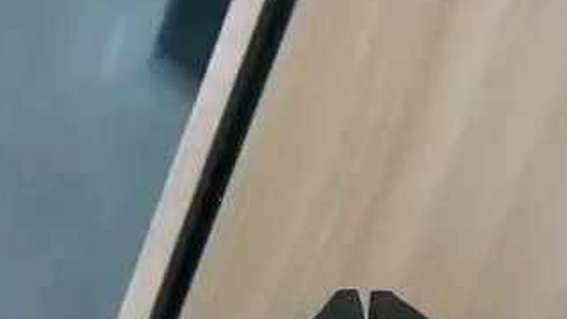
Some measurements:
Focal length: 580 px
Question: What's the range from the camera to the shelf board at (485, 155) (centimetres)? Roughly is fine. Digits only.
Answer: 24

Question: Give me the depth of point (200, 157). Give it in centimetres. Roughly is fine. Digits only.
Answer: 29

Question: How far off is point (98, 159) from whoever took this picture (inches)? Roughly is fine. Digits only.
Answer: 48

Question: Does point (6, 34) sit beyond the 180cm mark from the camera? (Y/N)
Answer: N

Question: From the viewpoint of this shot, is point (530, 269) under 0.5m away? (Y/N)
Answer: Y

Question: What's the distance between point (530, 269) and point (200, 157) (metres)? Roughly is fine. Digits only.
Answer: 0.16

